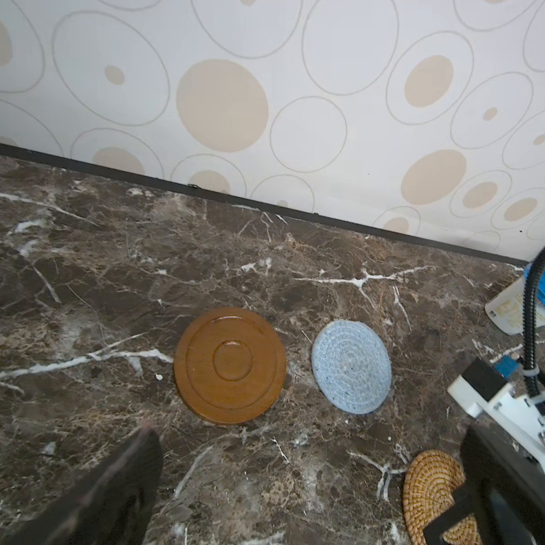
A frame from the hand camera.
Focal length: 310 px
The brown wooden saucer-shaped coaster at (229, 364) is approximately 107 mm in width.
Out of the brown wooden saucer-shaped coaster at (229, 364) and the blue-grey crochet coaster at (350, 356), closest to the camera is the brown wooden saucer-shaped coaster.
